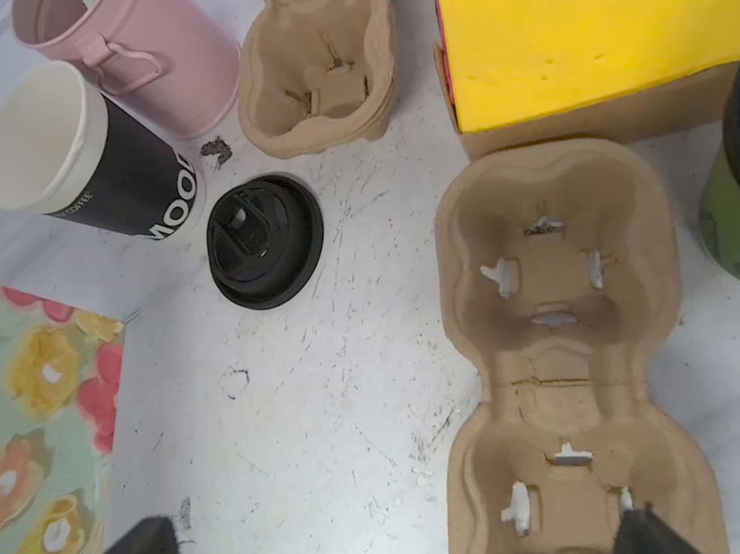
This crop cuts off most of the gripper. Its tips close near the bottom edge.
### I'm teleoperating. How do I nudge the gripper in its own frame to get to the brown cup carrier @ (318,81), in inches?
Left 1.9 in, up 2.0 in, forward 11.4 in.

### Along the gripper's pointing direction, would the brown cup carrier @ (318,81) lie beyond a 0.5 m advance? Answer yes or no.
No.

